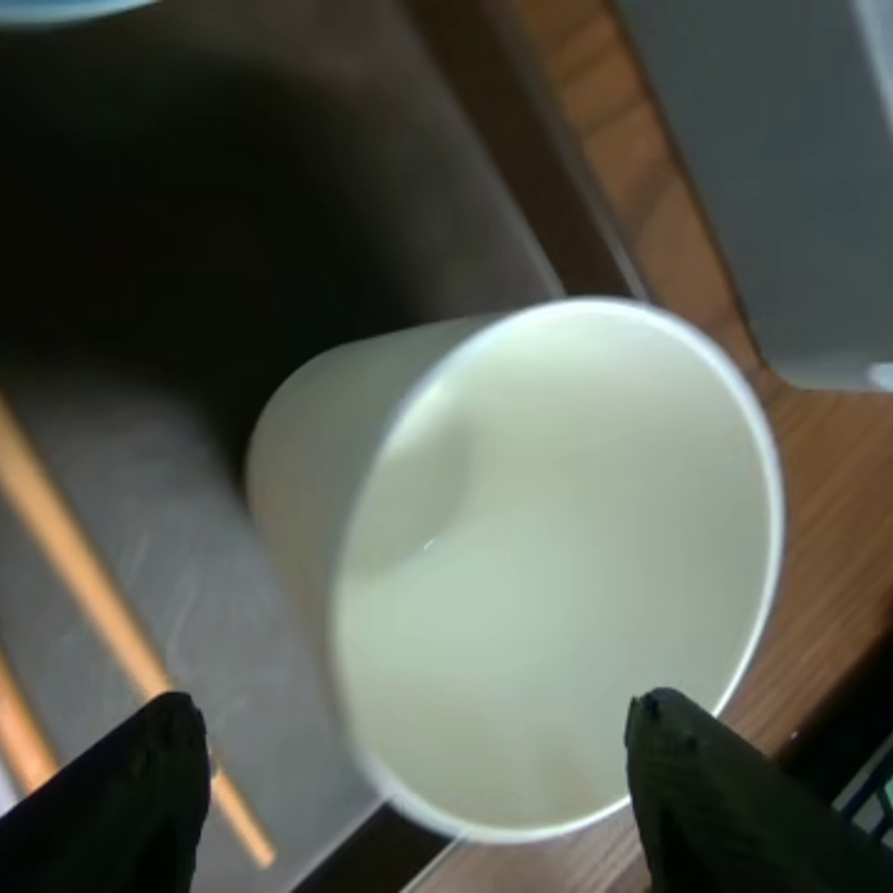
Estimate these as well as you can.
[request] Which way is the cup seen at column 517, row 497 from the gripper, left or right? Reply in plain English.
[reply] To center on the cup seen at column 517, row 497, the arm must translate right.
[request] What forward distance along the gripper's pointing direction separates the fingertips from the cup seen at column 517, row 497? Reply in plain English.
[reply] Measured along the approach axis, the fingertips are short of the cup seen at column 517, row 497 by 0.079 meters.
